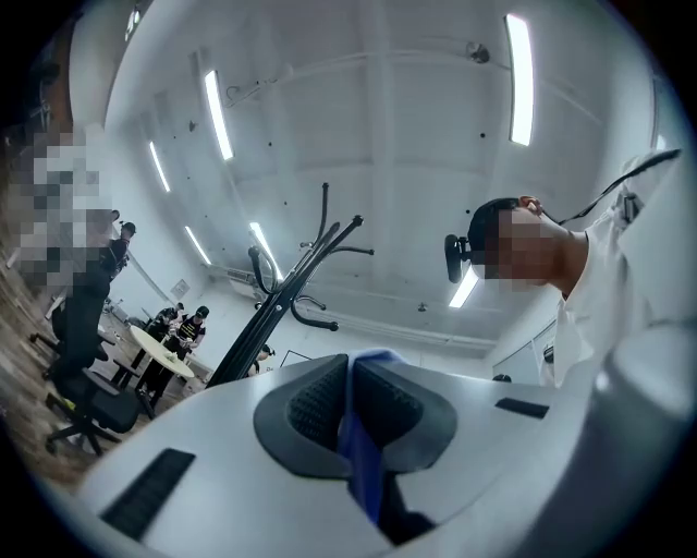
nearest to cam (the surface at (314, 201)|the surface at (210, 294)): The surface at (314, 201).
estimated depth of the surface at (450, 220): 2.3 metres.
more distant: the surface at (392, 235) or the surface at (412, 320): The surface at (412, 320).
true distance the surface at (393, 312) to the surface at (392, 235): 1.7 metres.
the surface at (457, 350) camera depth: 2.9 metres.
